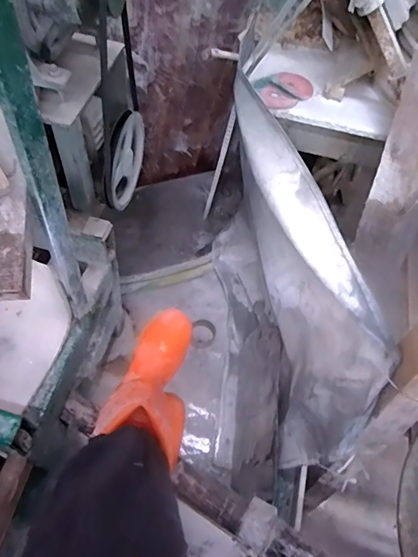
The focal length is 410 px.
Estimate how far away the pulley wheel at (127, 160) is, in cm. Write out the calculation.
Edges: (132, 109), (117, 210)
True span: about 22.3 cm
Apparent span = sqrt((132 - 117)^2 + (210 - 109)^2) = 102 px
Depth = focal length * true span / apparent span = 410 * 22.3 / 102 = 89.6 cm
